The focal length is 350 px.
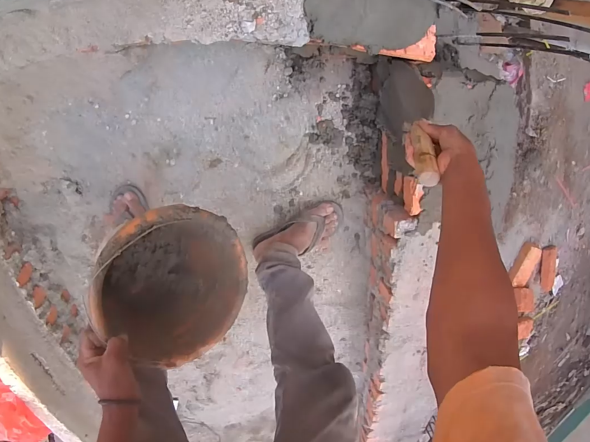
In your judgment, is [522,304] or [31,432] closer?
[31,432]

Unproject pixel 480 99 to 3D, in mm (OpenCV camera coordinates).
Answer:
(361, -239, 563)

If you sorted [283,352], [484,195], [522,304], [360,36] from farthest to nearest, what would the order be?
[522,304], [283,352], [360,36], [484,195]

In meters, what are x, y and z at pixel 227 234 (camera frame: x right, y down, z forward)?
(-0.101, 0.020, 0.508)

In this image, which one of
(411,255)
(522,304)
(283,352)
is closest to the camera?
(283,352)

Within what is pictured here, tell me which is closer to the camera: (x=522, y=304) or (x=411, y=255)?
(x=411, y=255)

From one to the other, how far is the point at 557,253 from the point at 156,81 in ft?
4.722

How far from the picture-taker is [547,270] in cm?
102.3

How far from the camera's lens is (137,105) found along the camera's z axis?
658 mm

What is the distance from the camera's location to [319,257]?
0.937 metres

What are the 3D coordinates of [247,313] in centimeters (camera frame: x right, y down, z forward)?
(-13.6, 27.0, 97.4)

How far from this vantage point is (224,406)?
3.912 ft

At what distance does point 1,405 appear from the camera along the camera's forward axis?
0.544 m

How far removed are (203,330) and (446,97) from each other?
1.972 feet

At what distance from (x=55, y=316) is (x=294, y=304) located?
628mm

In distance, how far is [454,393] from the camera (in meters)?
0.224

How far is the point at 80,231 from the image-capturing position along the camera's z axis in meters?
0.791

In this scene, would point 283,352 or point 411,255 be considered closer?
point 283,352

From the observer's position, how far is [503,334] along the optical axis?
245mm

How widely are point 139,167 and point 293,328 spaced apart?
50.8cm

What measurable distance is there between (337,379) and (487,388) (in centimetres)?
34.4

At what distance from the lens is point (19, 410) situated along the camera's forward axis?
0.522 meters

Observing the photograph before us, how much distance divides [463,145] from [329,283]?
64.3 cm
